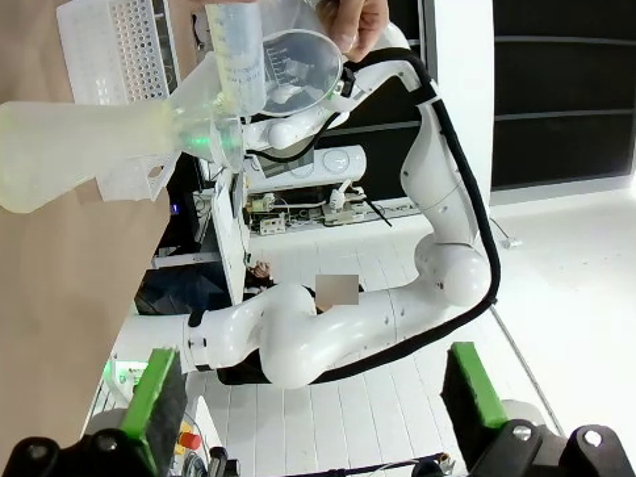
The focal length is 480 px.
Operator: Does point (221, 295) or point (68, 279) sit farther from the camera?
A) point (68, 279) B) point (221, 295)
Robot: B
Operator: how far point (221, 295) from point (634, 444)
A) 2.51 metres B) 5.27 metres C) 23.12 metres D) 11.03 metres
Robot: A
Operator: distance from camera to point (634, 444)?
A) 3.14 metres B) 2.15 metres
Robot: B
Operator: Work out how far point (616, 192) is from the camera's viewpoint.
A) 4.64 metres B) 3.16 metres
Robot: A
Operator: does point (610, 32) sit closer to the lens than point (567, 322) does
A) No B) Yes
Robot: A
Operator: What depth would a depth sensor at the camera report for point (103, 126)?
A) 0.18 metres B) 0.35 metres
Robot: B
